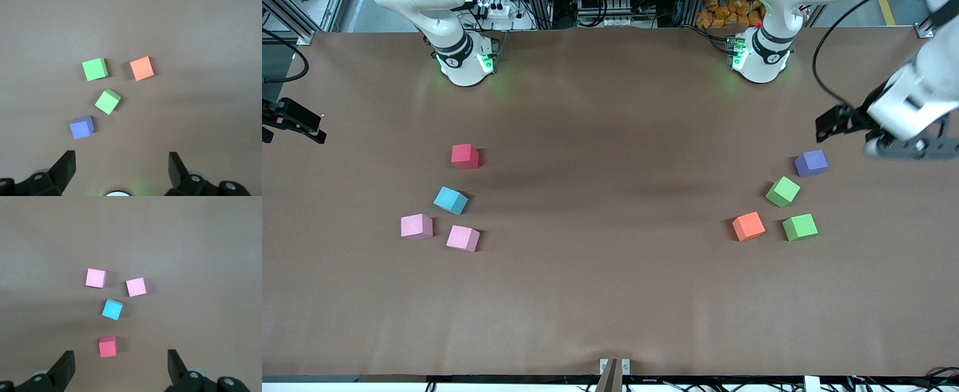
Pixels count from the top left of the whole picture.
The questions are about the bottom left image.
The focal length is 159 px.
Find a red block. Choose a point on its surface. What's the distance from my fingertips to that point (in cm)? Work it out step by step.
Where the fingertips would meet: at (121, 352), depth ~ 16.4 cm
Red block: at (108, 346), depth ~ 59.2 cm
Forward = object depth - fingertip depth = 59.2 - 16.4 = 42.8 cm
Right of the fingertips ~ -7.8 cm
Down from the fingertips ~ 13.6 cm
Distance = sqrt(forward**2 + right**2 + down**2) = sqrt(42.8**2 + (-7.8)**2 + 13.6**2) = 45.6 cm
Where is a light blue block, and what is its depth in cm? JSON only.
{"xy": [111, 309], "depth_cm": 58.5}
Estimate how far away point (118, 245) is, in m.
0.616
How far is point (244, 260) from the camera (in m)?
0.631
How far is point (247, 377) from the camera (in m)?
0.686
